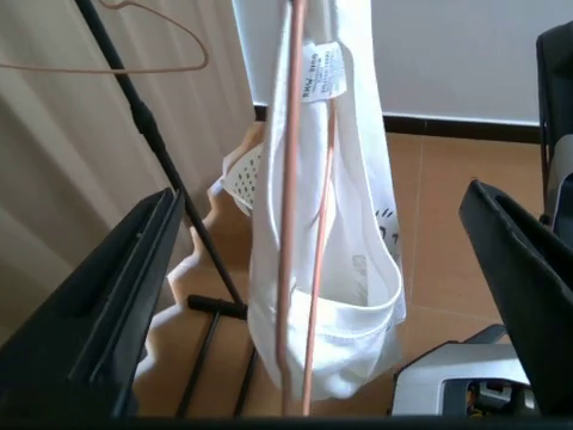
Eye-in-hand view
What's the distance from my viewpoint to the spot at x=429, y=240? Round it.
133 cm
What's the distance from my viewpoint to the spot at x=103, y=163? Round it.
88 cm
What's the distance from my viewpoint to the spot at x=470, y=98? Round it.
145 cm
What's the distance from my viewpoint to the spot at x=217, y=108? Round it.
140 cm
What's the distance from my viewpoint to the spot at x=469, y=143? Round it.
157 cm
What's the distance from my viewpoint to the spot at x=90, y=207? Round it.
87 cm
